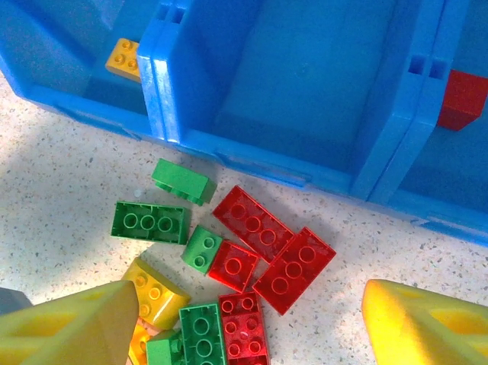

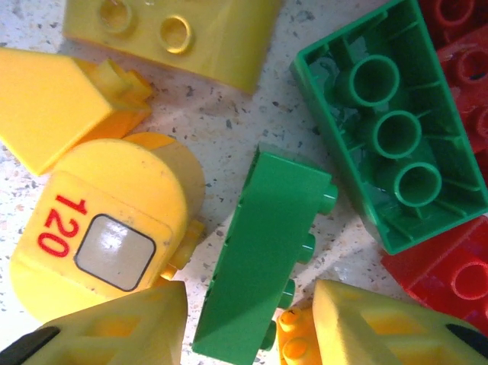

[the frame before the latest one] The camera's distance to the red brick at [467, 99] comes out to 224 millimetres.
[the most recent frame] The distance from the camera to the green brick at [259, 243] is 80 millimetres.
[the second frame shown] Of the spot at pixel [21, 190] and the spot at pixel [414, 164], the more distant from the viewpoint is the spot at pixel [21, 190].
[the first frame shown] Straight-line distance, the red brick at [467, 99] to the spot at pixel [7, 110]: 445 millimetres.
